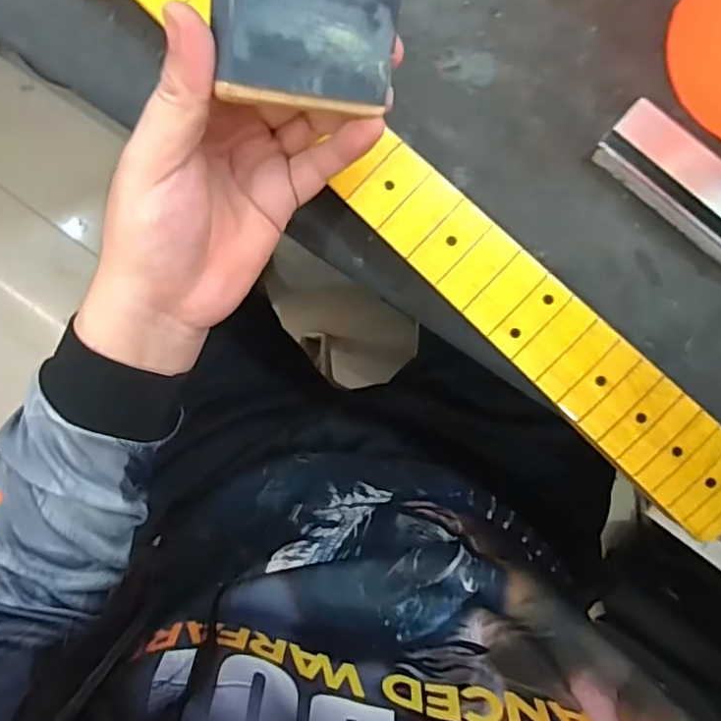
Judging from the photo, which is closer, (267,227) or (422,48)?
(267,227)

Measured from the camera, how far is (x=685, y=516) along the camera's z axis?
359 millimetres

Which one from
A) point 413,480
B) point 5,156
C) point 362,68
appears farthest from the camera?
point 5,156

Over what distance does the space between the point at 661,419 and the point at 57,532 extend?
34.5cm

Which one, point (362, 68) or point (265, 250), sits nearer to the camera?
point (362, 68)

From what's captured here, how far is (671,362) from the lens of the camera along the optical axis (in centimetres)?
37.5

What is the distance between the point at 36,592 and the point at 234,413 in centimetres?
23.1

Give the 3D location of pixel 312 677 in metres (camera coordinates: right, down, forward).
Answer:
(-0.025, 0.148, 0.286)

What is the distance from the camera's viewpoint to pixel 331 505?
0.414m

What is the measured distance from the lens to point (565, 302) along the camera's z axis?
1.134 feet

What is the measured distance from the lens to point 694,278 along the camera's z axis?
37.3 centimetres

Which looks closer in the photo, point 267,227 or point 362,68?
point 362,68

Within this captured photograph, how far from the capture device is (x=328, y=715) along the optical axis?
0.267 meters

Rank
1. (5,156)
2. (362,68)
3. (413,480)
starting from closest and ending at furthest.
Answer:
(362,68) < (413,480) < (5,156)

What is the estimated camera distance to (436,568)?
14.09 inches

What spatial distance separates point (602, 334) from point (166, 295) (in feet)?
0.800

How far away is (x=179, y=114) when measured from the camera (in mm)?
214

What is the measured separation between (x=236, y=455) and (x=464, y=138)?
0.335 m

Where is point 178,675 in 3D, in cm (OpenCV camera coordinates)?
(-8.4, 13.9, 26.2)

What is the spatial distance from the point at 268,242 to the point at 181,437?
0.856ft

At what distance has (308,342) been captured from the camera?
1092 mm

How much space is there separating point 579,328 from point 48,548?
0.327m

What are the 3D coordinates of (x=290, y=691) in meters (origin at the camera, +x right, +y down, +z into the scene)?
(-0.034, 0.144, 0.267)
